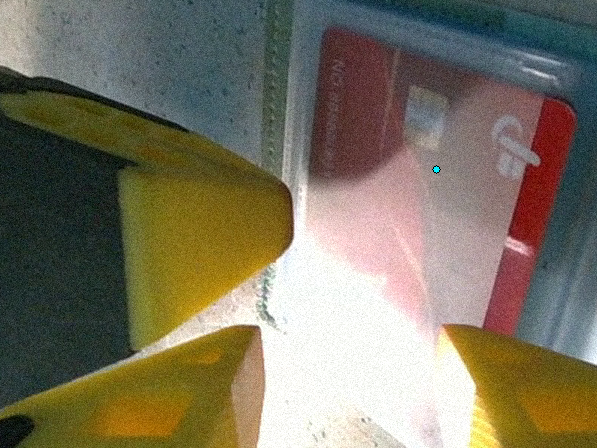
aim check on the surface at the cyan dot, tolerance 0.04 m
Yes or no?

Yes

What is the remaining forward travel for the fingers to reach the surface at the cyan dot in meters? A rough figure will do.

Approx. 0.03 m

